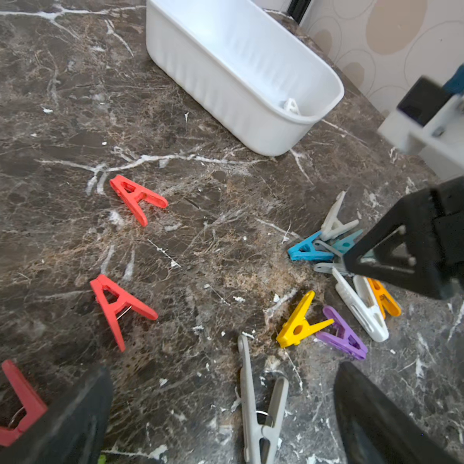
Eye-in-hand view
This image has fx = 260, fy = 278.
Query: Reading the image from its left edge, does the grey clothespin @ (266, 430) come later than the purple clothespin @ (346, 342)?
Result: no
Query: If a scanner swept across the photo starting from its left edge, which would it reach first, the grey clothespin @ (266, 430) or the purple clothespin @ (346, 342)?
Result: the grey clothespin
